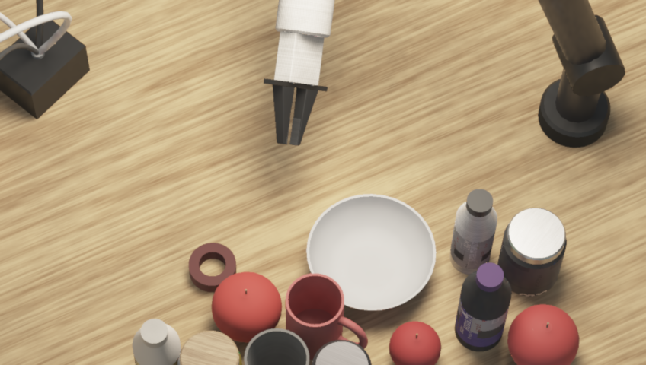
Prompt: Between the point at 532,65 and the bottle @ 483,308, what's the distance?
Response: Looks like 0.41m.

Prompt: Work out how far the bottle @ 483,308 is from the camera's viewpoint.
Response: Roughly 2.21m.

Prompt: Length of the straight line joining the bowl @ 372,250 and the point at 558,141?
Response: ~0.27m

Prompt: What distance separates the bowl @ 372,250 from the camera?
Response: Around 2.36m.

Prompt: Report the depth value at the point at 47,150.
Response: Maybe 2.42m.

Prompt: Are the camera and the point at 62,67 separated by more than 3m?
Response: No.

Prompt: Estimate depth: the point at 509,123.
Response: Looks like 2.45m.

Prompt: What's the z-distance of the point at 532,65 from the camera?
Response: About 2.49m.

